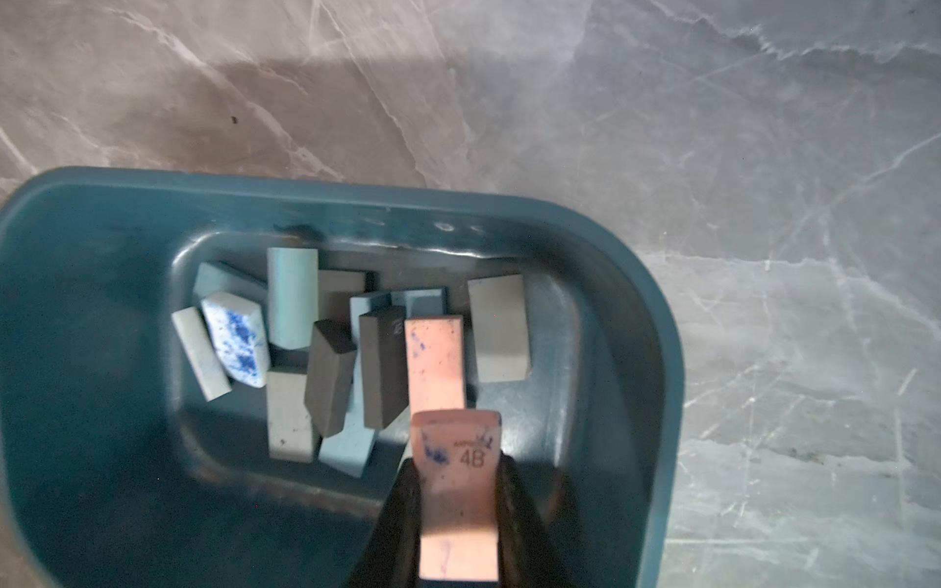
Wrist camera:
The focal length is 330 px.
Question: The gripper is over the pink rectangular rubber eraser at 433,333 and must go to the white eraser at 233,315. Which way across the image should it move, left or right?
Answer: left

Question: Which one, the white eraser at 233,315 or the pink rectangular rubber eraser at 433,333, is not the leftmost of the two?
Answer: the pink rectangular rubber eraser

